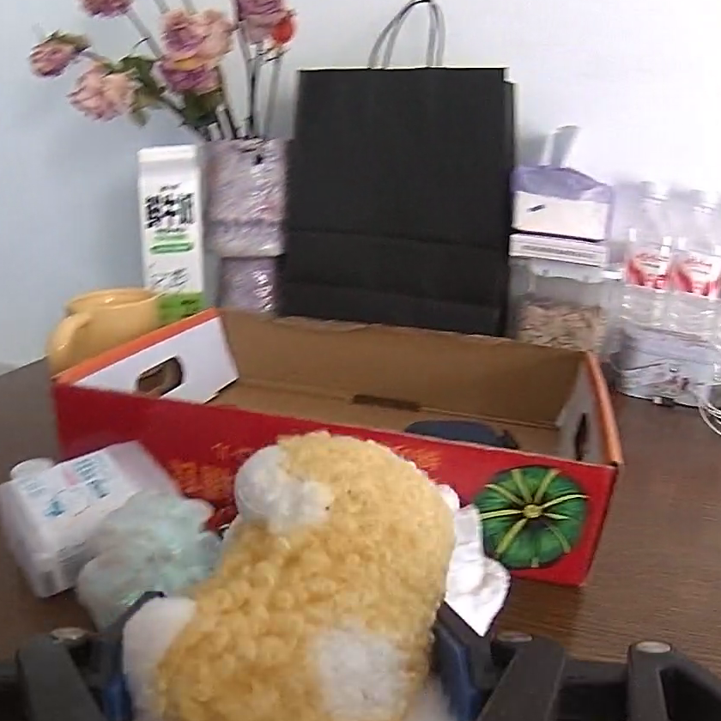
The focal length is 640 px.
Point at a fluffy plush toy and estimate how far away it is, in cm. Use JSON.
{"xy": [288, 670], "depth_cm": 10.1}
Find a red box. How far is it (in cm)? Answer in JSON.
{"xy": [264, 360], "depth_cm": 56.6}
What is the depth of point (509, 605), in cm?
29.2
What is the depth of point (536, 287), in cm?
61.6
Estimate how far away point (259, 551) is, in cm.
11.8
